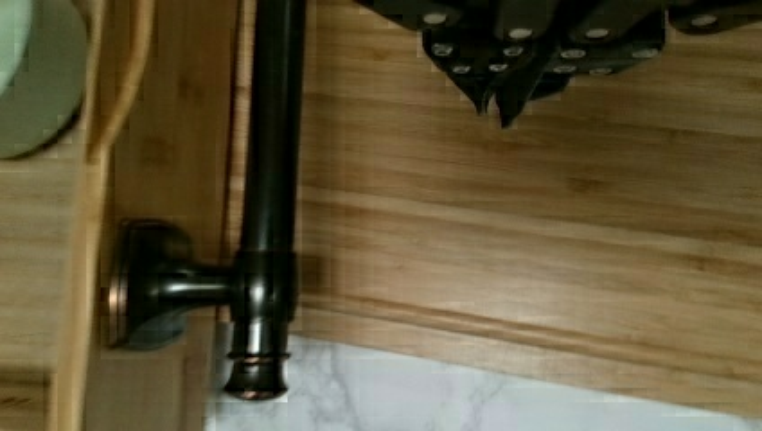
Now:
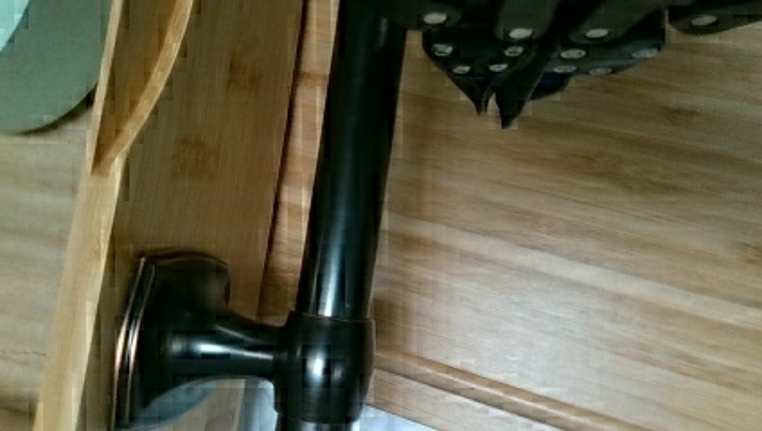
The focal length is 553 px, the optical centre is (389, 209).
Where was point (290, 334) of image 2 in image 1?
[237, 268]
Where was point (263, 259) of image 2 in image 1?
[218, 235]
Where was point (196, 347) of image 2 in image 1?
[171, 283]
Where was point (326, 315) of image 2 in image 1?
[262, 249]
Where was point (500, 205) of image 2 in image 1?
[400, 173]
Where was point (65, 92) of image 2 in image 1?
[49, 120]
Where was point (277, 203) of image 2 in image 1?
[227, 192]
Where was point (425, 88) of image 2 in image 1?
[335, 91]
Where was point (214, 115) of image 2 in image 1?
[169, 121]
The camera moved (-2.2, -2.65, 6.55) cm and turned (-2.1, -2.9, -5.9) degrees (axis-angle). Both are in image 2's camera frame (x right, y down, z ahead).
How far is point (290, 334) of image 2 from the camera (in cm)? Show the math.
Match in image 1: (237, 268)
Lens distortion: small
With the camera's turn undone = (237, 268) rotated by (2.1, 2.9, 5.9) degrees = (263, 233)
Parallax in y = 233 - 334 = -101 px
Pixels from centre = 233 - 209 = 24 px
Depth = (focal length * move down - pixels from centre * move ahead) / parallax = (553 * (-2.65) - 24 * 6.55) / (-101) = (-1465.45 - 157.2) / (-101) = -1622.65 / (-101) = 16.1 cm
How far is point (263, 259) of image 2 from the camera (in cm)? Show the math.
Match in image 1: (218, 235)
Lens distortion: small
With the camera's turn undone = (218, 235) rotated by (2.1, 2.9, 5.9) degrees = (248, 198)
Parallax in y = 198 - 259 = -61 px
Pixels from centre = 198 - 209 = -11 px
Depth = (focal length * move down - pixels from centre * move ahead) / parallax = (553 * (-2.65) - (-11) * 6.55) / (-61) = (-1465.45 - (-72.05)) / (-61) = -1393.4 / (-61) = 22.8 cm
